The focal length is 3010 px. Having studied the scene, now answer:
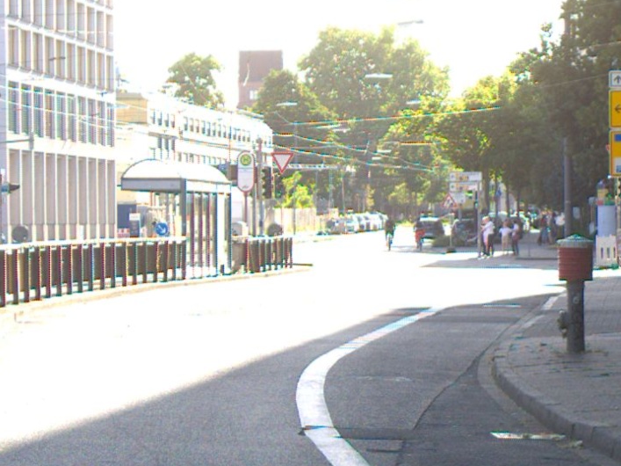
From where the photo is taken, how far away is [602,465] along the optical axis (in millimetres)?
20504

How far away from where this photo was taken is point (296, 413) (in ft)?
82.6

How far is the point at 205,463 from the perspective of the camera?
19.6m

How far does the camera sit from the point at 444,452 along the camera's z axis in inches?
842

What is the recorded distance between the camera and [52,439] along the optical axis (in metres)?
21.3

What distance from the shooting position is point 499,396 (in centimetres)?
2808
